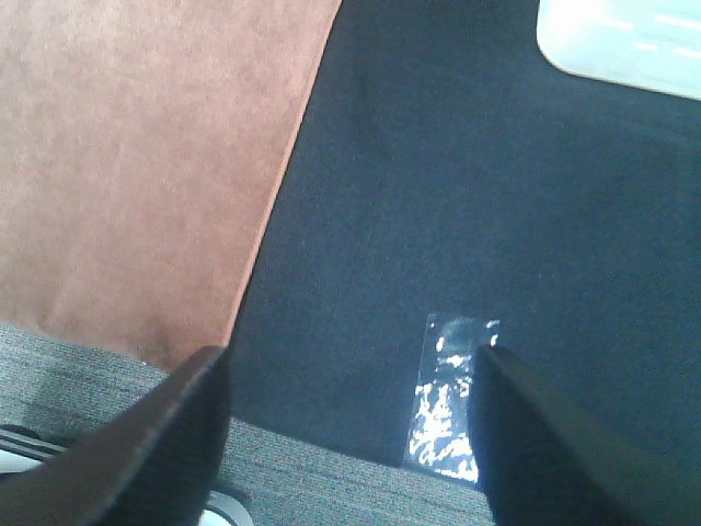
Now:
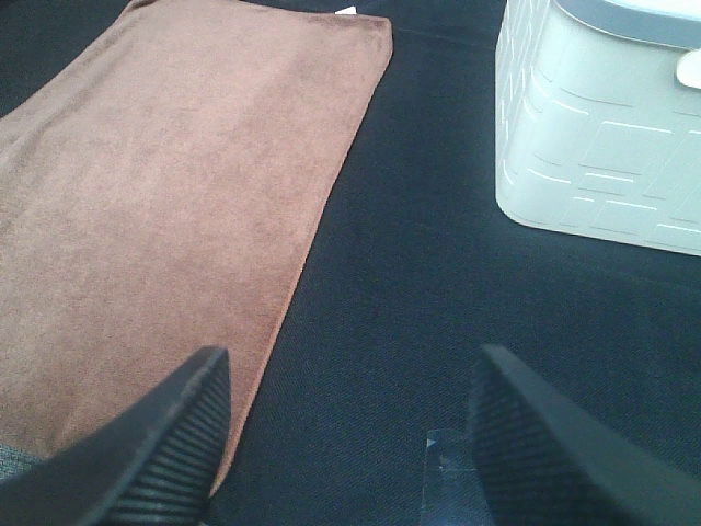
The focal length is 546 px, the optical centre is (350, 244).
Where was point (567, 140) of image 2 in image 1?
out of view
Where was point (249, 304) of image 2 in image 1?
[238, 173]
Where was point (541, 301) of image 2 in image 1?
[570, 170]
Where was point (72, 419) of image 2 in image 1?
[61, 301]
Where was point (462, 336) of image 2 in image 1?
[475, 212]
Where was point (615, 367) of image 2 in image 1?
[639, 247]
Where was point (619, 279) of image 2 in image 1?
[665, 142]
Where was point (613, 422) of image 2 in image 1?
[627, 308]
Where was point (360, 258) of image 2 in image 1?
[366, 115]
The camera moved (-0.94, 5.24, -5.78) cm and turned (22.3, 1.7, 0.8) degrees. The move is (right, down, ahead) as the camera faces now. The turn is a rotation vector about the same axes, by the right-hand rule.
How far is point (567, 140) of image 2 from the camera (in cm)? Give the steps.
Match in image 1: out of view, so can't triangulate
Estimated depth ≈ 40.9 cm
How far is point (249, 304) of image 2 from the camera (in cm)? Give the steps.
Match in image 1: (238, 173)
Lens distortion: small
Without the rotation = (238, 173) rotated by (-22.3, -1.7, -0.8) degrees = (218, 391)
Parallax in y = 391 - 304 = 87 px
Pixels from centre = 391 - 244 = 147 px
Depth = (focal length × move down - pixels from centre × move ahead) / parallax = (546 × 5.24 - 147 × (-5.78)) / 87 = (2861.04 - (-849.66)) / 87 = 3710.7 / 87 = 42.7 cm
